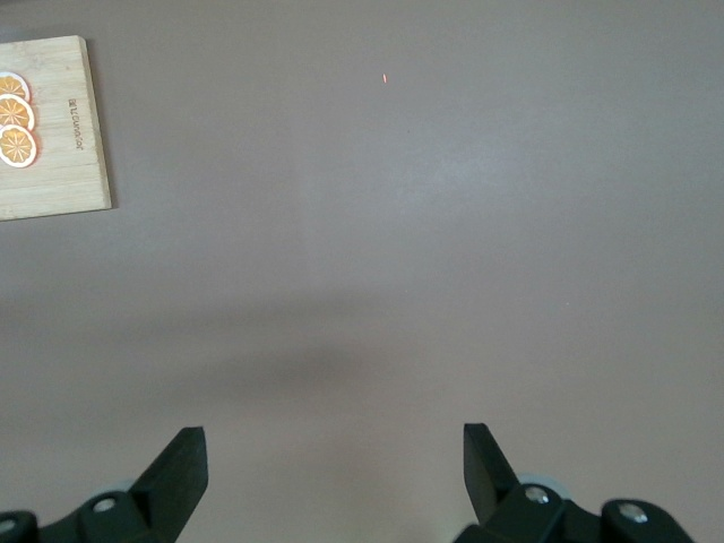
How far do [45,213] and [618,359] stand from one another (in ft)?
2.841

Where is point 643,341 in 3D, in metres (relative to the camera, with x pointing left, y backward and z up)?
(-0.410, -0.640, -0.100)

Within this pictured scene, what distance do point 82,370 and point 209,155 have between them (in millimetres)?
389

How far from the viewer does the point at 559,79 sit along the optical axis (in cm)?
60.1

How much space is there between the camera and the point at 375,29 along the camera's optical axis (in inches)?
23.66

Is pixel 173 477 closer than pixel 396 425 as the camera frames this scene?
Yes

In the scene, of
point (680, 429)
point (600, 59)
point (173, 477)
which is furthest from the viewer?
point (680, 429)

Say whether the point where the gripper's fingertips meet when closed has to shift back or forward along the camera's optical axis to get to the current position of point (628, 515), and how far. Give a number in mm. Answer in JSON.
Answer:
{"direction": "back", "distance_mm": 69}

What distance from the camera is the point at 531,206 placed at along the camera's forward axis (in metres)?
0.622

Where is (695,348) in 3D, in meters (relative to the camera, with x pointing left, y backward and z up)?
(-0.487, -0.639, -0.112)

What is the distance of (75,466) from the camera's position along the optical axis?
692 mm

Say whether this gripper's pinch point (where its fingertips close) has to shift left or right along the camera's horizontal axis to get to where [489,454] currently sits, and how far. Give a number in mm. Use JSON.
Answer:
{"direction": "right", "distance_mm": 47}

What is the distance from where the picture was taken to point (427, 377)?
0.657 m

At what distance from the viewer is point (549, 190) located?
61.9 centimetres

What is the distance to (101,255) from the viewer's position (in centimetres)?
65.0

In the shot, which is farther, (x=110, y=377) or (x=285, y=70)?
(x=110, y=377)

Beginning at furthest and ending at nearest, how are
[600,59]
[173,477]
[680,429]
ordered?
[680,429], [600,59], [173,477]

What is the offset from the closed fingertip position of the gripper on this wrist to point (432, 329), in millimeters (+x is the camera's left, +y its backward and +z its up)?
(-111, -484, -24)

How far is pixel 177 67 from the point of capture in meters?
0.615

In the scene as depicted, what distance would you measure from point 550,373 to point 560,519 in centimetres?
60.4

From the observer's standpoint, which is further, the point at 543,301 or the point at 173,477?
the point at 543,301

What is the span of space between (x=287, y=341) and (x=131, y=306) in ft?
0.797

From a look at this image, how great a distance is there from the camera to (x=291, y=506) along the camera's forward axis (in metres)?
0.688

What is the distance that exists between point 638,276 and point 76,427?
88.7cm

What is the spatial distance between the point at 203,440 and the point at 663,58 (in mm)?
729

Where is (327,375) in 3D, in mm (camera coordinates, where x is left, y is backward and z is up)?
(56, -661, -154)

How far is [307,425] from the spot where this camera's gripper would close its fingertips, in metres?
0.543
